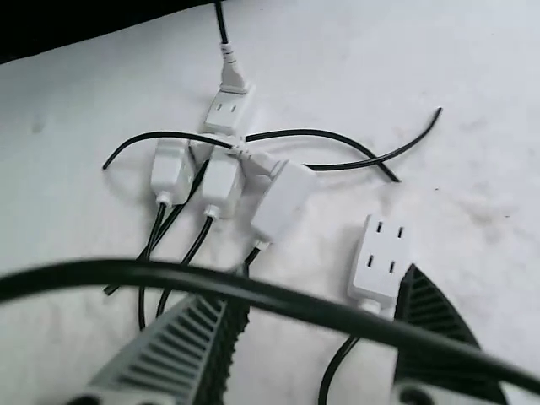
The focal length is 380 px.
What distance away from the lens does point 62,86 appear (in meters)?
0.365

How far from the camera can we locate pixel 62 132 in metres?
0.331

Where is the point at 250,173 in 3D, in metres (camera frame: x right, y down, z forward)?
(-0.014, -0.020, 0.259)

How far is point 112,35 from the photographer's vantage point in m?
0.399

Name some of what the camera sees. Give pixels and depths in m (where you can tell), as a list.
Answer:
- seated plug [233, 76]: 0.284 m
- thick black cable [253, 291]
- loose white socket [379, 257]: 0.210 m

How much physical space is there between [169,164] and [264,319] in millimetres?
117

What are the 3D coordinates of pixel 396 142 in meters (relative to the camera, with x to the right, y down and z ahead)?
(0.090, -0.043, 0.275)

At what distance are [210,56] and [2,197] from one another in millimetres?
211

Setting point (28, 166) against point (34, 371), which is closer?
point (34, 371)

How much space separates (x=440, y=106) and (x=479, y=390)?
25.2 cm

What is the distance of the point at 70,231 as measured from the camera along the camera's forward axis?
273mm

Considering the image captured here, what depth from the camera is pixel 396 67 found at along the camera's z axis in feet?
1.032

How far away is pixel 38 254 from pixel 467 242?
28.3 cm

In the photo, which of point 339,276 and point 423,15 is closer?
point 339,276

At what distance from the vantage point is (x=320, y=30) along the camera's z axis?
1.160ft

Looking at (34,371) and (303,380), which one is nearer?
(303,380)

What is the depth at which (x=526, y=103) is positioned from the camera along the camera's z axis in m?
0.277

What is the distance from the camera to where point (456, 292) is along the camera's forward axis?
214 millimetres
